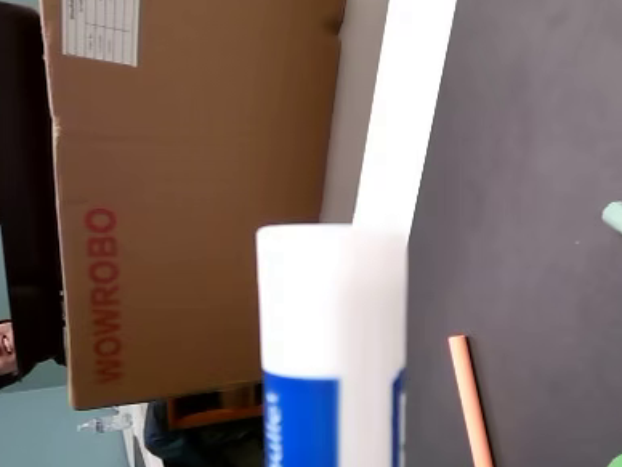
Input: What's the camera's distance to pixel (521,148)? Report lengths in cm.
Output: Seen from the camera, pixel (521,148) lies at a depth of 27.2cm.
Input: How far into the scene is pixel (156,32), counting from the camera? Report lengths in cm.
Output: Relative to the camera, pixel (156,32) sits at a depth of 44.9cm.
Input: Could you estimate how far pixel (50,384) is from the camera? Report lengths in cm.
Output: Relative to the camera, pixel (50,384) sits at a depth of 306.3cm.
